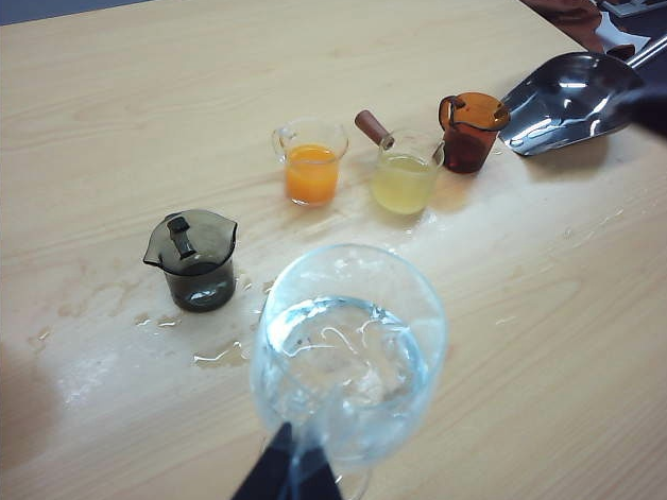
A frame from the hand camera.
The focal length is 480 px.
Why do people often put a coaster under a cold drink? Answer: A coaster protects the table from moisture that forms on the outside of the glass.
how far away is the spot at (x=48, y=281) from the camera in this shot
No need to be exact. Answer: ~38 cm.
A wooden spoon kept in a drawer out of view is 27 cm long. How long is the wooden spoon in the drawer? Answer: 27 cm
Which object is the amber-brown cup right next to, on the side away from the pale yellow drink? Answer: The amber-brown cup is next to a shiny metal scoop.
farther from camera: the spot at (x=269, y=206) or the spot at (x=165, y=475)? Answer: The spot at (x=269, y=206).
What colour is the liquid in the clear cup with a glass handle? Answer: Bright orange
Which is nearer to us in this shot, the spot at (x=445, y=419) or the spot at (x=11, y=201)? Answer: The spot at (x=445, y=419).
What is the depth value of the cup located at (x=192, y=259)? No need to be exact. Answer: ~35 cm.
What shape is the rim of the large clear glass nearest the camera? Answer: Round
